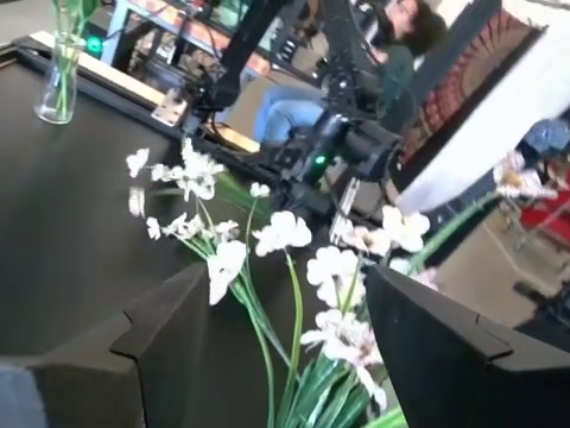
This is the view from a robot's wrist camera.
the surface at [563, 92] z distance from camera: 92in
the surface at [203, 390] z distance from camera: 17in
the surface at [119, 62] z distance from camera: 77in
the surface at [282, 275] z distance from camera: 26in
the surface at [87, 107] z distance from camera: 28in
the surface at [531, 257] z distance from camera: 163in
